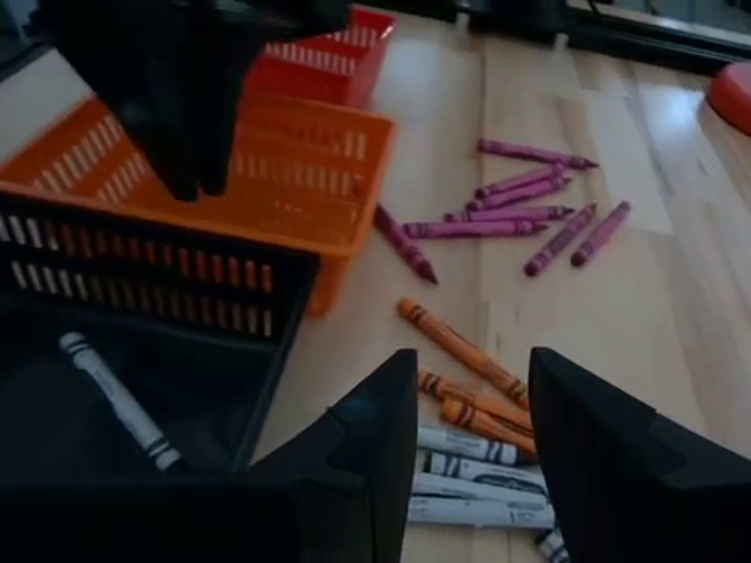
Q: What's the horizontal offset of the crayons seen at (507, 211) from the tool tip in this view?
A: I'd say 4.0 cm to the right.
Q: What's the horizontal offset of the black tray seen at (14, 338) from the tool tip in this view?
A: I'd say 18.4 cm to the left.
Q: Along the gripper's forward direction, how far do the fingertips have left to the black tray seen at (14, 338)?
A: The black tray seen at (14, 338): 9.4 cm.
